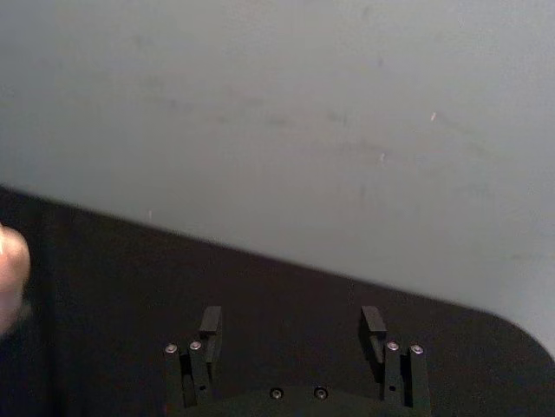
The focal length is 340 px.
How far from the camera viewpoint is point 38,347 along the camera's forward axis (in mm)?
260

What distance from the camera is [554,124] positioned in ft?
1.063

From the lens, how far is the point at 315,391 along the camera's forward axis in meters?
0.101

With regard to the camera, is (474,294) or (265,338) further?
(474,294)

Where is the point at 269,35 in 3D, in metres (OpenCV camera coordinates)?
(-0.006, -0.171, 0.334)

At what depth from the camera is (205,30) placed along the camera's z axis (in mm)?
342

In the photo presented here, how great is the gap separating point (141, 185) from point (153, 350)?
0.218 meters

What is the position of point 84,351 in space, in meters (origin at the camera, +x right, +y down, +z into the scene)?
(-0.149, 0.111, 0.264)

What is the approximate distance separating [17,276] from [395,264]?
0.378 m

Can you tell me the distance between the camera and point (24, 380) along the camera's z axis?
0.775ft

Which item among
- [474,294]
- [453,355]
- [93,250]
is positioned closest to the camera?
[453,355]

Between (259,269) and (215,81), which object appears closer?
(215,81)

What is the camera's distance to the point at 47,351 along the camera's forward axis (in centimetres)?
25.8

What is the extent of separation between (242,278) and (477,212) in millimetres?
267

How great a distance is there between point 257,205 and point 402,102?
0.632 feet

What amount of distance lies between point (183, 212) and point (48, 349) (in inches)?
8.21

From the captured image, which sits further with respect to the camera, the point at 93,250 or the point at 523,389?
the point at 93,250

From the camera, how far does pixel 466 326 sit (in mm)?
371

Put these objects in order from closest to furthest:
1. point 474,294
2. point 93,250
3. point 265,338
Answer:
point 265,338, point 93,250, point 474,294

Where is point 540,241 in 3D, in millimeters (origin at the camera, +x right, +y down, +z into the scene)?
(292, 35, 372)

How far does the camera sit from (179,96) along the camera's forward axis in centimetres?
37.4

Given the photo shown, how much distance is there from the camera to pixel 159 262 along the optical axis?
0.373m

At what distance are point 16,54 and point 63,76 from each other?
0.058m
